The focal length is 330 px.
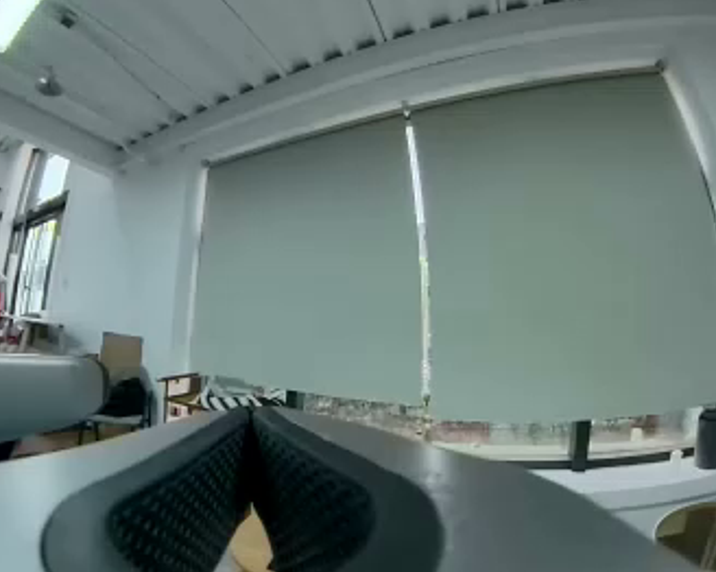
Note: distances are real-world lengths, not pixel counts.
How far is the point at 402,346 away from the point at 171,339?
5.701ft

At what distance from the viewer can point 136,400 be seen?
80.64 inches

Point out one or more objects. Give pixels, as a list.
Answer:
- wooden table (247,566)

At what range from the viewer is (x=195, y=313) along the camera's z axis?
2.498 metres

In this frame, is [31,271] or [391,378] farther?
[31,271]

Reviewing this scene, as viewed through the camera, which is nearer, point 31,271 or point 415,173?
point 415,173

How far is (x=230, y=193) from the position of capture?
2537 millimetres

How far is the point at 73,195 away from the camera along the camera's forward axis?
3094 millimetres

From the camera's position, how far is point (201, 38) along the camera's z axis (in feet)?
5.381

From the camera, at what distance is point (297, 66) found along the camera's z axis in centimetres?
208.3

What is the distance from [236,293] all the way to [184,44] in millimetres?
1889

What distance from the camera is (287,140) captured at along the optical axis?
7.919ft

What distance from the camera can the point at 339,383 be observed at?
2110 mm

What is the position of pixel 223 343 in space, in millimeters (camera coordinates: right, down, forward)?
(-1002, 469, 2388)

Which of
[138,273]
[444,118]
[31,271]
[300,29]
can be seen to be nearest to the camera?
[300,29]

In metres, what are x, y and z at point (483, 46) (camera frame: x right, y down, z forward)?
(0.877, -1.422, 1.799)

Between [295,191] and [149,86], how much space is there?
1501 mm

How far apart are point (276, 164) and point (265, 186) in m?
0.197
